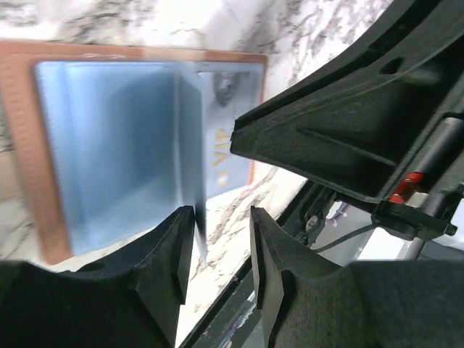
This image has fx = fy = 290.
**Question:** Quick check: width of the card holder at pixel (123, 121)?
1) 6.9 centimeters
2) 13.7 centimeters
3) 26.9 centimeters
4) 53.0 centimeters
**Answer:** 1

